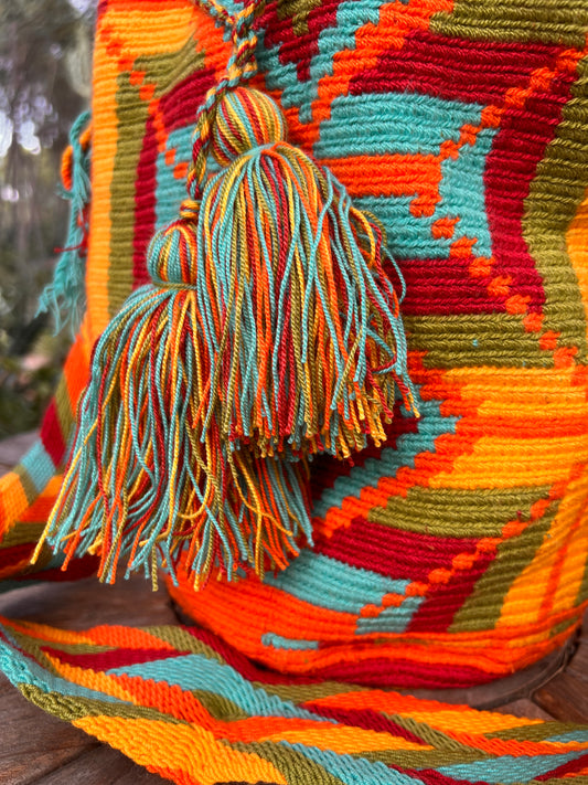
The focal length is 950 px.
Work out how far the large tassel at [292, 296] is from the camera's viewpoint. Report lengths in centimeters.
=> ~27.0cm
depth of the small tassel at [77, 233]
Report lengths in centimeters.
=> ~40.7cm
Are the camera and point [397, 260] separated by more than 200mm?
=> yes
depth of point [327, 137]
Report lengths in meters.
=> ~0.296m
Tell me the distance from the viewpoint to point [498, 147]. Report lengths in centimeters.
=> ~29.5cm
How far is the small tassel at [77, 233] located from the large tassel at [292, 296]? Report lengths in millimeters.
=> ~170mm
